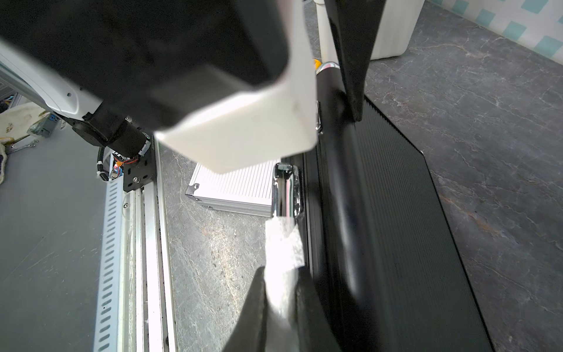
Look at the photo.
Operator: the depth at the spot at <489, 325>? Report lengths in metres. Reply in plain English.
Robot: The spot at <489, 325> sits 0.208 metres from the camera.
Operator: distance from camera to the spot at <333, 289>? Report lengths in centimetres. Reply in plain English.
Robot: The estimated depth of the spot at <333, 289> from the camera is 8.9 centimetres.
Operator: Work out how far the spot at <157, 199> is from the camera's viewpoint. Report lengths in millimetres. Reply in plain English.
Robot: The estimated depth of the spot at <157, 199> from the camera is 393 millimetres.
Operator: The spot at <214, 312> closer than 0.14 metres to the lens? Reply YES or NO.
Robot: NO.
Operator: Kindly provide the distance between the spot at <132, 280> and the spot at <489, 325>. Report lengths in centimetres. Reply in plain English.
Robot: Between the spot at <132, 280> and the spot at <489, 325>, the distance is 47.5 centimetres.
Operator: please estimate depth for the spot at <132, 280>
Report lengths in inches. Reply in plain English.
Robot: From the lens, the spot at <132, 280> is about 12.7 inches away.
